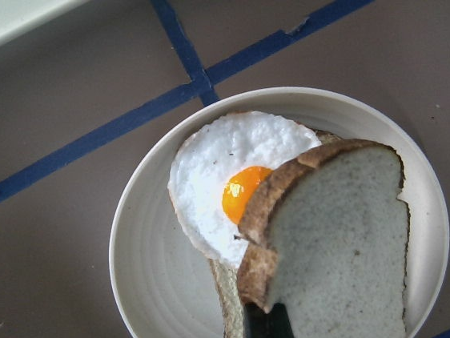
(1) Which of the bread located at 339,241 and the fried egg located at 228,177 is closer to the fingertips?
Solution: bread
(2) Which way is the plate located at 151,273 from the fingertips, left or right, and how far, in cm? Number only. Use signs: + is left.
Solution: 6.5
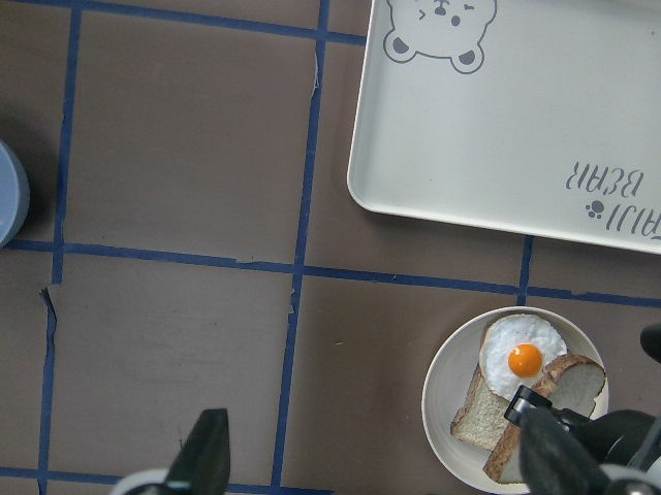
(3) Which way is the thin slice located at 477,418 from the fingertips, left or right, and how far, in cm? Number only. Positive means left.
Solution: -13.5
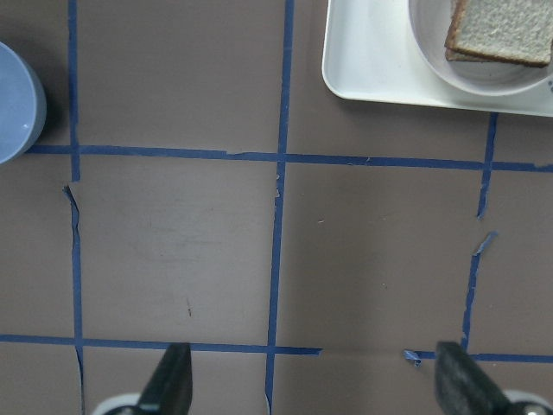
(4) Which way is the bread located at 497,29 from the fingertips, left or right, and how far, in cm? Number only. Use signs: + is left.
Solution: -21.1
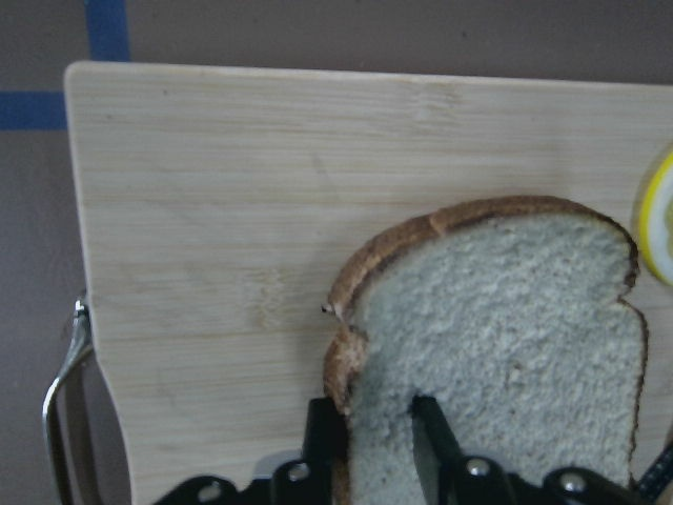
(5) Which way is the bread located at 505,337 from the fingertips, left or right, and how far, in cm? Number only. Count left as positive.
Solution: -3.7
